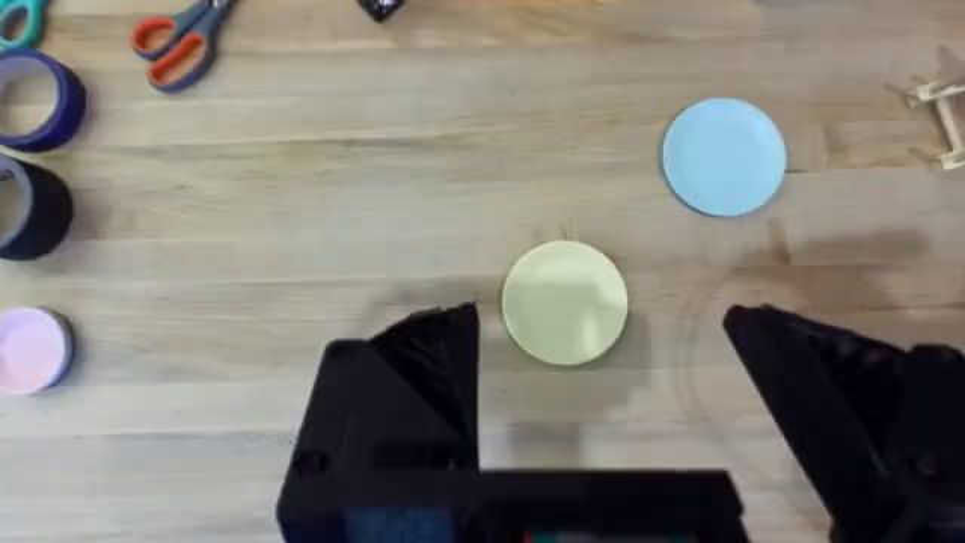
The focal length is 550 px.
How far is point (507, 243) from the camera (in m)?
0.521
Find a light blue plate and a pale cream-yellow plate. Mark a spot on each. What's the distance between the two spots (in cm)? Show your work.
Light blue plate: pixel (724, 156), depth ≈ 52.1 cm
Pale cream-yellow plate: pixel (566, 303), depth ≈ 51.4 cm
Difference in the image plane ≈ 20.6 cm
Depth difference = 52.1 − 51.4 = 0.7 cm
Straight-line distance = √(difference in the image plane² + depth difference²) = √(20.6² + 0.7²) = 20.6 cm
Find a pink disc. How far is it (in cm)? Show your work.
Position in the image: (30, 350)
Edge pixels: (37, 308), (37, 392)
Apparent span = 392 − 308 = 84 px
Physical span ≈ 7.7 cm
Distance from the camera = focal length × physical span / apparent span = 550 × 7.7 / 84 = 50.4 cm
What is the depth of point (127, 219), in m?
0.528
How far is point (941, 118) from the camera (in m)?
0.519
